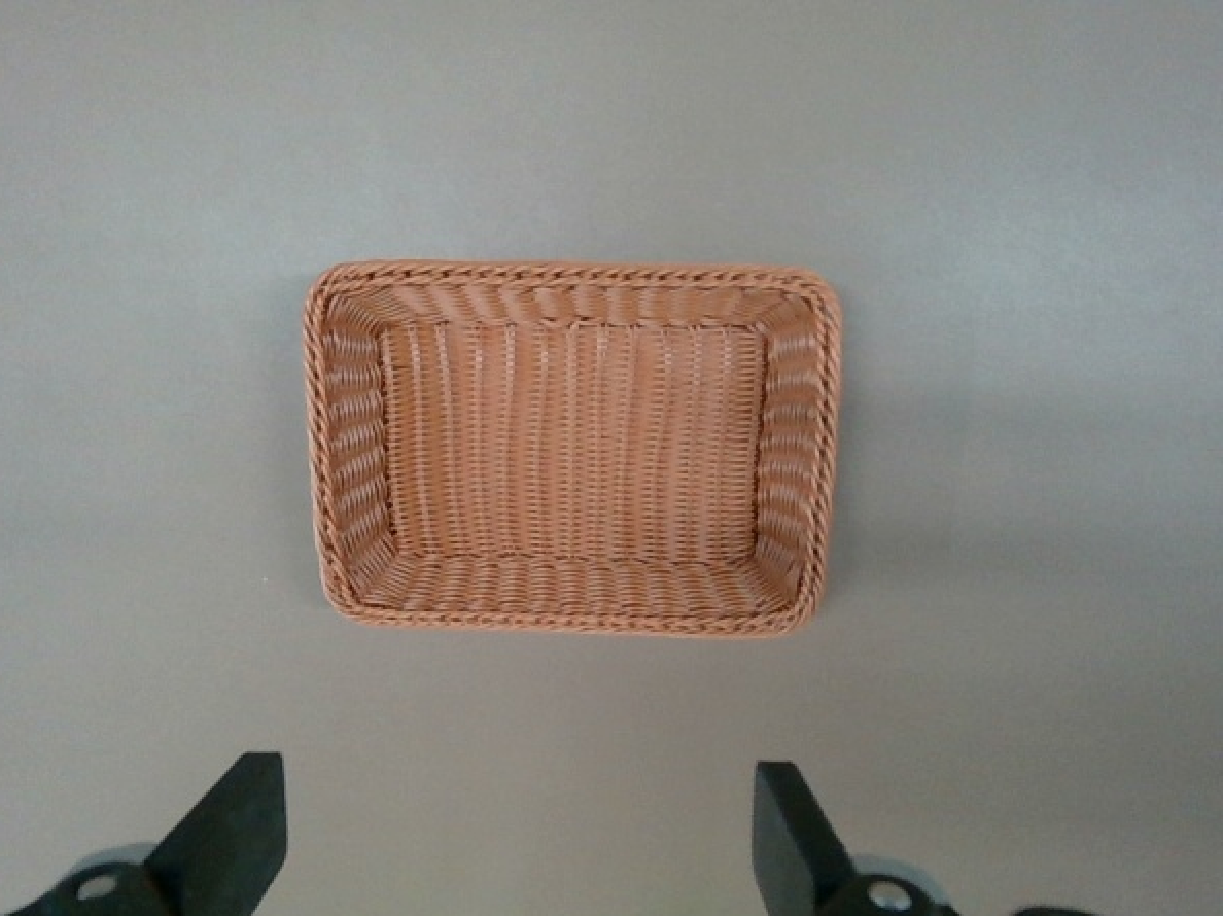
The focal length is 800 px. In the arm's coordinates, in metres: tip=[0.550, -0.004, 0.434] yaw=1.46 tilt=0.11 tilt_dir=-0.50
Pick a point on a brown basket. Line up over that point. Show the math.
Brown basket: at (585, 447)
Where the gripper would land: (580, 478)
Gap right in the image ~ 0.005 m
Gap up in the image ~ 0.023 m
Image right, in the arm's axes = (cos(yaw), sin(yaw)) = (cos(1.46), sin(1.46)) = (0.111, 0.994)
Image up, in the arm's axes = (-sin(yaw), cos(yaw)) = (-0.994, 0.111)
Move = gap right * image right + gap up * image up = 0.005 * (0.111, 0.994) + 0.023 * (-0.994, 0.111) = (-0.022, 0.008) m
Goal = tip + move = (0.550, -0.004) + (-0.022, 0.008) = (0.528, 0.004) m
Distance to move = sqrt((-0.022)**2 + 0.008**2) = 0.023 m
Lined up before the move (within 0.02 m)? 0.023 >= 0.02, so no
